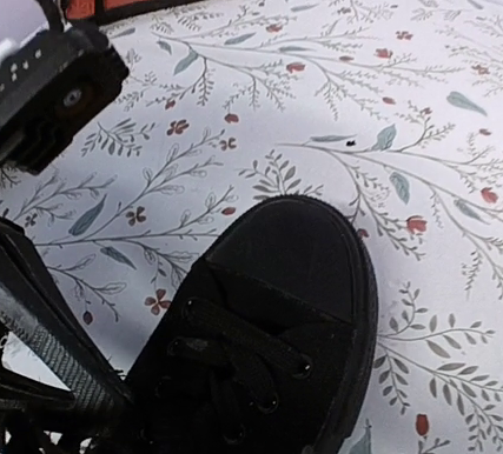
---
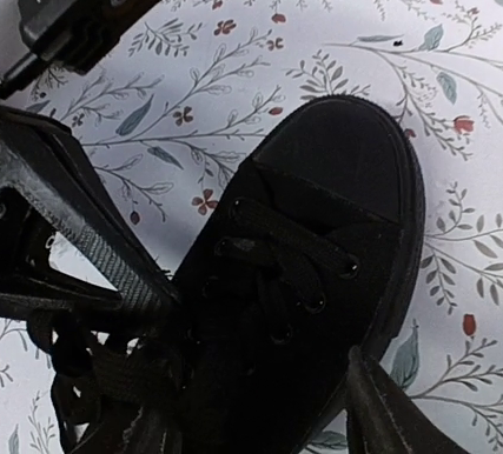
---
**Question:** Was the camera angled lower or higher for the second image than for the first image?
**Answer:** lower

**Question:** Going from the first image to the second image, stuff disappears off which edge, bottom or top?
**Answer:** top

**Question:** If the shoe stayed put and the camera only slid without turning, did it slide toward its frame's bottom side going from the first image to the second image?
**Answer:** yes

